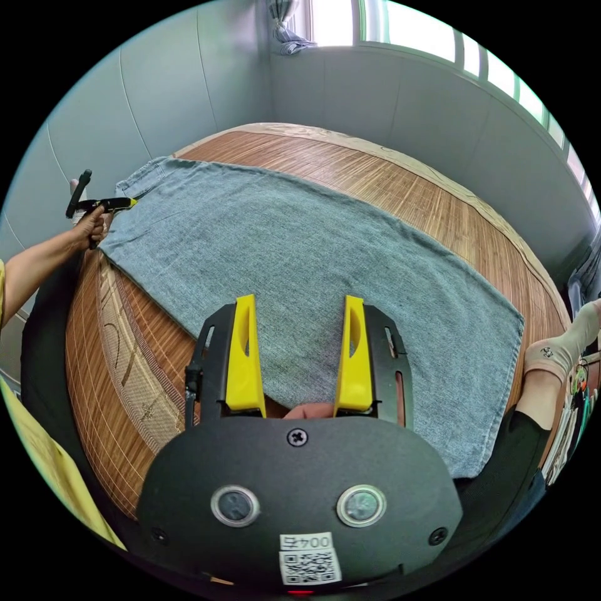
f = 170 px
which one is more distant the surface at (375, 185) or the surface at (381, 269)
The surface at (375, 185).
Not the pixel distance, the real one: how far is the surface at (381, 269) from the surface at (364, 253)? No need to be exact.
0.03 meters.
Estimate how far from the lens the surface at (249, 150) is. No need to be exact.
0.42 meters.
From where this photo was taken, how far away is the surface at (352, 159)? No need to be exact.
0.37 meters.
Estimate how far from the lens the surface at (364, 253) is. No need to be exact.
0.22 meters.
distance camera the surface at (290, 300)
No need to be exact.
0.19 meters.
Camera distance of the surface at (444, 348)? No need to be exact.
0.16 meters.
